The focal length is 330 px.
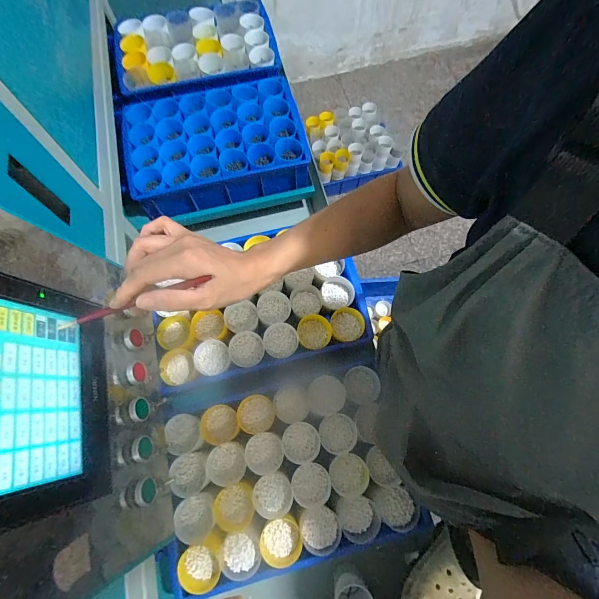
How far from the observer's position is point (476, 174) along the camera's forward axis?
0.777ft

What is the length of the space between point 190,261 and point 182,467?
1.359 ft

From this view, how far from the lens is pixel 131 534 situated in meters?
0.336

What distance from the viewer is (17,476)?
25.3cm

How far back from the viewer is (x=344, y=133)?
4.428 feet

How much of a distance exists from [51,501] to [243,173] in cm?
63.9

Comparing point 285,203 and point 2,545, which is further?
point 285,203

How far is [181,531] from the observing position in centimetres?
52.8

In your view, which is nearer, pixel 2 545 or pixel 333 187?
pixel 2 545

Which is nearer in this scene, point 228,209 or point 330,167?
point 228,209

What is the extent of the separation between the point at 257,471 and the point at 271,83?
831 mm

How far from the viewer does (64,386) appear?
0.314 m

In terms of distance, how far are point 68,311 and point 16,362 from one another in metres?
0.076

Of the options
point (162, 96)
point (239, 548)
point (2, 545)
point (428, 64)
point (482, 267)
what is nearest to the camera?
point (482, 267)

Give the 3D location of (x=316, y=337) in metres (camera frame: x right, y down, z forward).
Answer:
(0.033, 0.073, 0.627)

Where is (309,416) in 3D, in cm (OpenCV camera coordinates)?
(1.7, 20.6, 58.0)

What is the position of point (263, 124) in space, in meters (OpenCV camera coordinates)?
(-0.083, -0.404, 0.763)

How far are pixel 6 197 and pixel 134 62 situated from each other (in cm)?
65.3

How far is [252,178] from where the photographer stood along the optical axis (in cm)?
74.0

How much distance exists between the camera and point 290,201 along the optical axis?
0.828 meters

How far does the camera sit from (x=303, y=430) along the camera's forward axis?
58.1cm

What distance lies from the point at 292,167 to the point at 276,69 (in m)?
0.309

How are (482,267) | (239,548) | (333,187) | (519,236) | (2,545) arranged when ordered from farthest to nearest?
(333,187) → (239,548) → (2,545) → (482,267) → (519,236)
